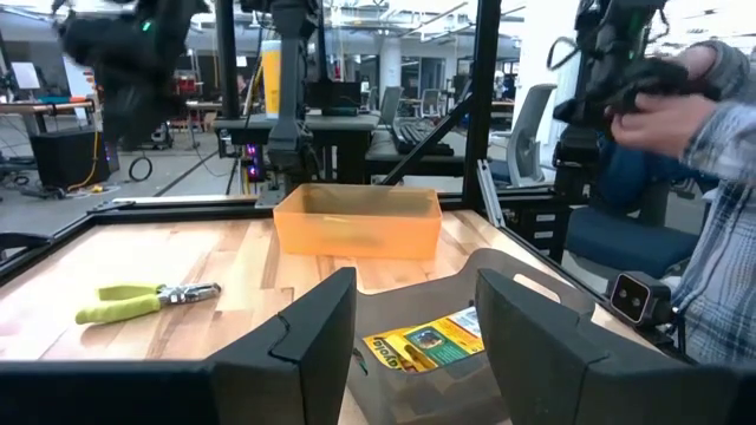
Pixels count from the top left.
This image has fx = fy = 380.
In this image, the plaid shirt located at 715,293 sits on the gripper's right.
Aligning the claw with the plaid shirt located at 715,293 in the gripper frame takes 29.5 cm to the right and 13.0 cm down.
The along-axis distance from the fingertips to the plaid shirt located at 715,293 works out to 20.6 cm.
